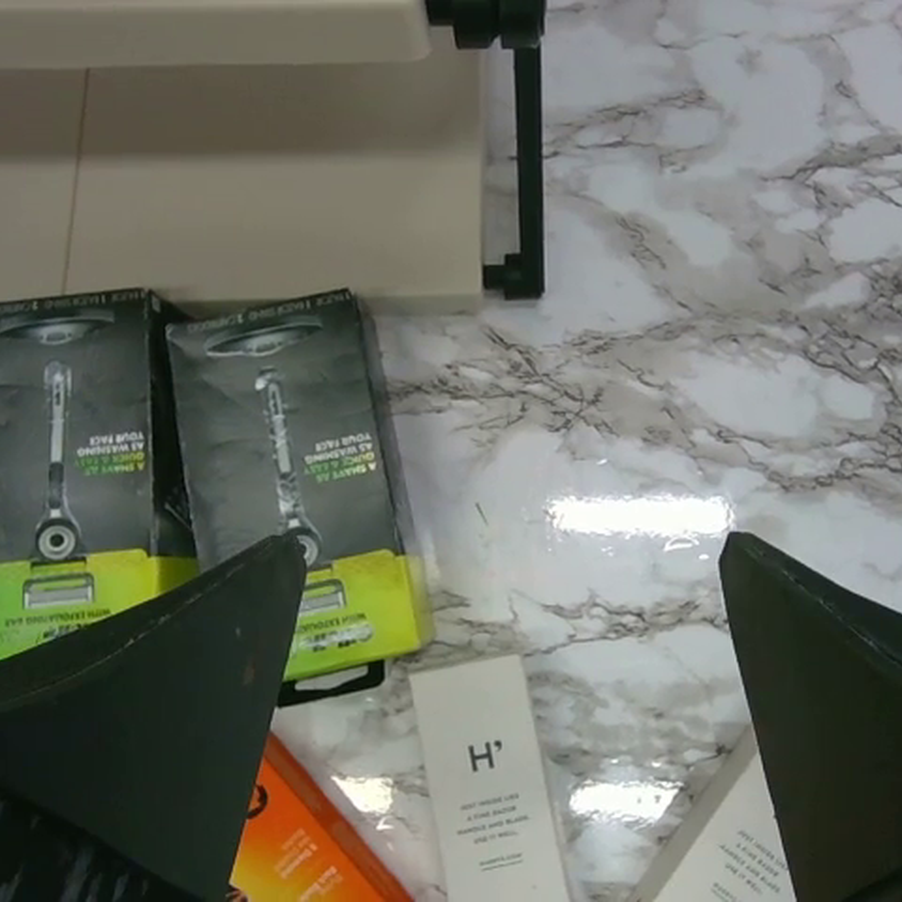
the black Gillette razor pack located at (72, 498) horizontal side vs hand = Left.
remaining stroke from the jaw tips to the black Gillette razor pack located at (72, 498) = 13 cm.
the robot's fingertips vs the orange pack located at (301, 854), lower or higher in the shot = Higher.
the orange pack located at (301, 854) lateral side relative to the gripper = Left.
